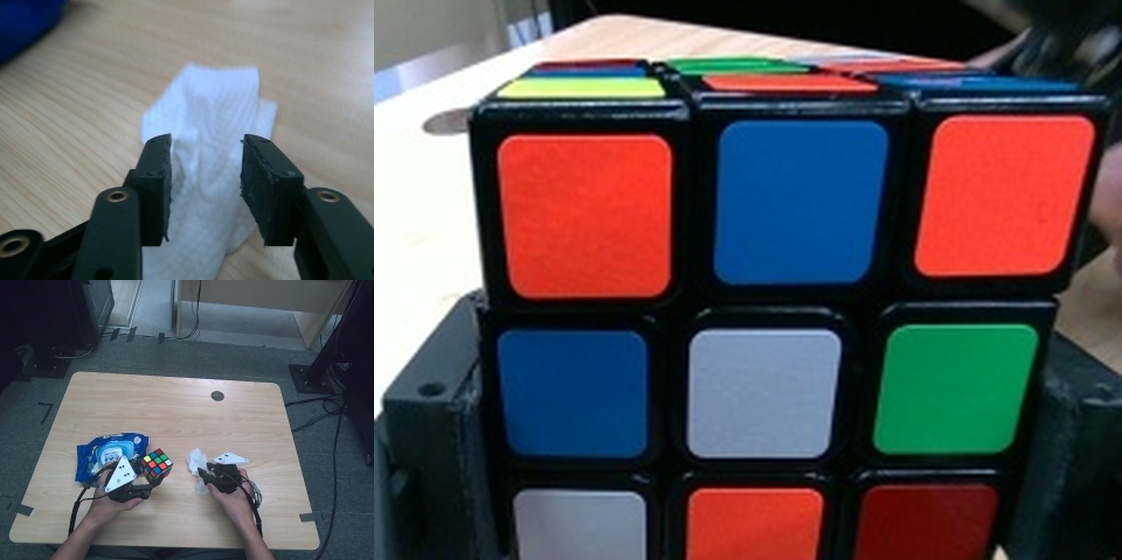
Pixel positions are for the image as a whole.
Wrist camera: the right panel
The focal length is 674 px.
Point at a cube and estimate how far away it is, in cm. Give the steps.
Position in the image: (780, 344)
Edges: (480, 326), (1052, 326)
Size in pixels = 1052 − 480 = 572 px
Physical size ≈ 6.3 cm
Distance = focal length × physical size / size in pixels = 674 × 6.3 / 572 = 7.4 cm
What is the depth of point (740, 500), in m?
0.081
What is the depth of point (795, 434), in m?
0.078
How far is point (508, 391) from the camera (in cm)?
7.7
